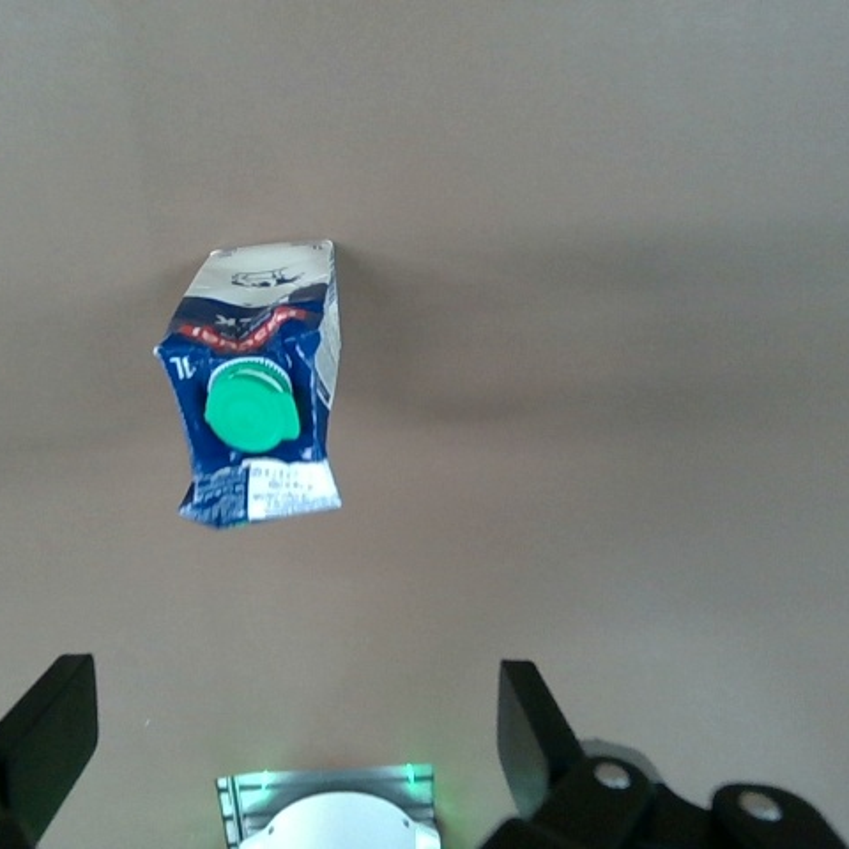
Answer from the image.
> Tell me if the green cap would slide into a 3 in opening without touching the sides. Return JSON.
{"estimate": true}
